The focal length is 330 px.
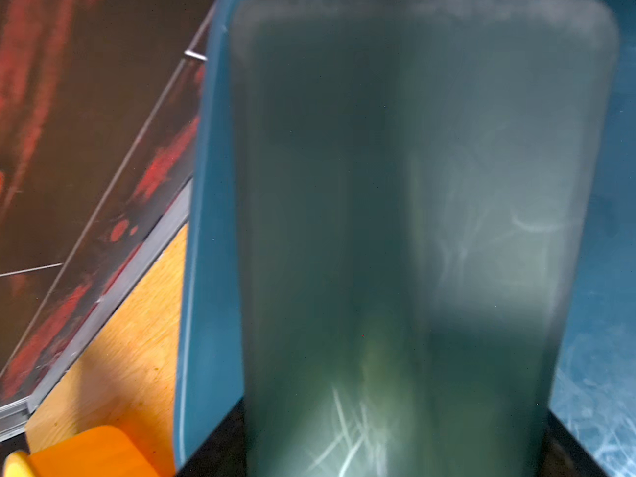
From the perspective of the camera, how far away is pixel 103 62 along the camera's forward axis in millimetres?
174

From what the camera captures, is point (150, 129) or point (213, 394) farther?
point (150, 129)

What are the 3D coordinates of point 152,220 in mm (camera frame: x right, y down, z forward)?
(-138, -16, 311)

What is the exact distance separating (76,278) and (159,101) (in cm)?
21.0

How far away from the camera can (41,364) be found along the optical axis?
1.604 ft

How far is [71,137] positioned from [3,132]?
0.025 m

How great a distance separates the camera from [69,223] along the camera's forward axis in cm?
27.0

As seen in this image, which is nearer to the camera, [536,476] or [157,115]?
[536,476]

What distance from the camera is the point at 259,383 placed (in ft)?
0.250

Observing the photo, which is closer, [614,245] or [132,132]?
[614,245]

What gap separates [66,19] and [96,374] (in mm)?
360

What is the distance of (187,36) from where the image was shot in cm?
17.9

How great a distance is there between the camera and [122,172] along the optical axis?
24.6cm

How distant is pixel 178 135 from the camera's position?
9.38 inches

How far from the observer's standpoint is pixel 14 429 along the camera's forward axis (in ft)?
1.978

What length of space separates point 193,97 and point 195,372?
0.492 feet

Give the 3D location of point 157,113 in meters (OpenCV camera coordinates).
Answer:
(-0.094, -0.071, 0.215)

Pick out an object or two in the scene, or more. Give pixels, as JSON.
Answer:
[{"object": "dark green pencil case", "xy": [418, 206]}]
